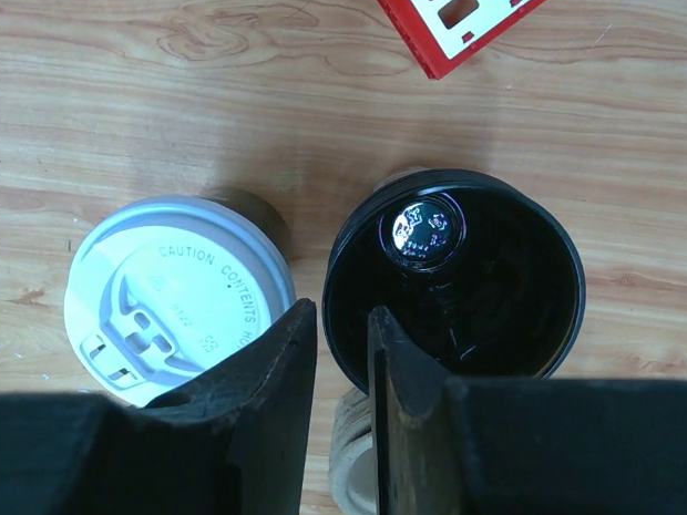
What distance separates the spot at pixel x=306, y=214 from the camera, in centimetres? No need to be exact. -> 27
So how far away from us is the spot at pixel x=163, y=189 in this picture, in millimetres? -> 271
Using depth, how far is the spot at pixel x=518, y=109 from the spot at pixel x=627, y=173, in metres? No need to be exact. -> 0.07
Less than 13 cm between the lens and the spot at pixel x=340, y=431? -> no
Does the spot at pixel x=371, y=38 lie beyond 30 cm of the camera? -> no
